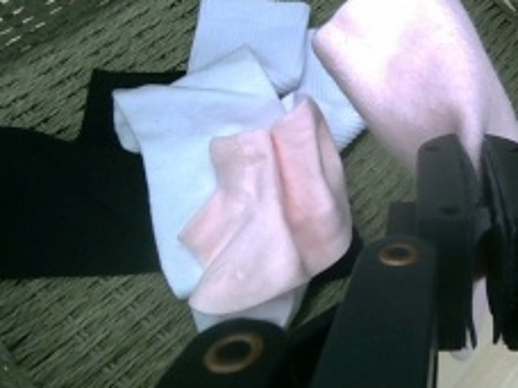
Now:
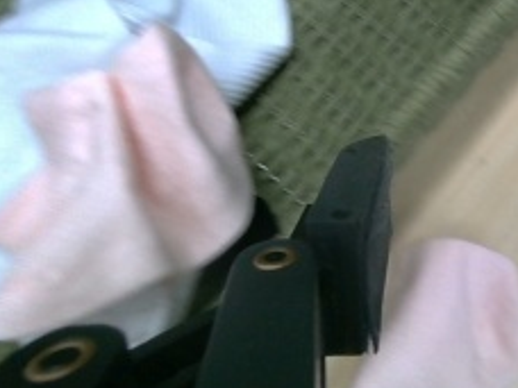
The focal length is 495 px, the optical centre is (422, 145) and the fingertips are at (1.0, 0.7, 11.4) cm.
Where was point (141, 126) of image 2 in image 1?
[287, 171]
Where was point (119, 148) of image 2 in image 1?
[276, 188]
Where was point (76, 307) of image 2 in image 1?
[253, 300]
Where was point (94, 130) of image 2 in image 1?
[259, 173]
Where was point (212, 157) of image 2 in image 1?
[332, 198]
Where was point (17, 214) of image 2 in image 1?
[201, 225]
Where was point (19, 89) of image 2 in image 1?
[202, 133]
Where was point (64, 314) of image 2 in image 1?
[245, 304]
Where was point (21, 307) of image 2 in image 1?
[223, 295]
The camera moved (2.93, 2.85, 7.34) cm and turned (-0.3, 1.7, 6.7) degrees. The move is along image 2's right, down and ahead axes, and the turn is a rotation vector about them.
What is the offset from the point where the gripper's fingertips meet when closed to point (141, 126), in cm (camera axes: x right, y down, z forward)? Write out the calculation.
In image 1: (287, 171)
Lens distortion: small
Corrected for the turn = (287, 171) rotated by (0.3, -1.7, -6.7) degrees = (275, 185)
Parallax in x = 275 - 141 = 134 px
Pixels from centre = 275 - 422 = -147 px
Depth = (focal length * move right - pixels from centre * move ahead) / parallax = (495 * 2.93 - (-147) * 7.34) / 134 = (1450.35 - (-1078.98)) / 134 = 2529.33 / 134 = 18.9 cm
Right of the camera: about -10.9 cm
Down from the camera: about -0.8 cm
From the fingertips = (right, down, depth) - fingertips = (-10.9, -0.8, 18.9) - (1.0, 0.7, 11.4) = (-11.9, -1.5, 7.5) cm
Is that point where the fingertips would close? no
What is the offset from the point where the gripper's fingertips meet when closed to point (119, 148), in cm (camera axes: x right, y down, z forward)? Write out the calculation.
In image 1: (276, 188)
Lens distortion: small
Corrected for the turn = (276, 188) rotated by (0.3, -1.7, -6.7) degrees = (266, 204)
Parallax in x = 266 - 119 = 147 px
Pixels from centre = 266 - 422 = -156 px
Depth = (focal length * move right - pixels from centre * move ahead) / parallax = (495 * 2.93 - (-156) * 7.34) / 147 = (1450.35 - (-1145.04)) / 147 = 2595.39 / 147 = 17.7 cm
Right of the camera: about -11.0 cm
Down from the camera: about 0.1 cm
From the fingertips = (right, down, depth) - fingertips = (-11.0, 0.1, 17.7) - (1.0, 0.7, 11.4) = (-12.0, -0.6, 6.3) cm
Is that point where the fingertips would close? no
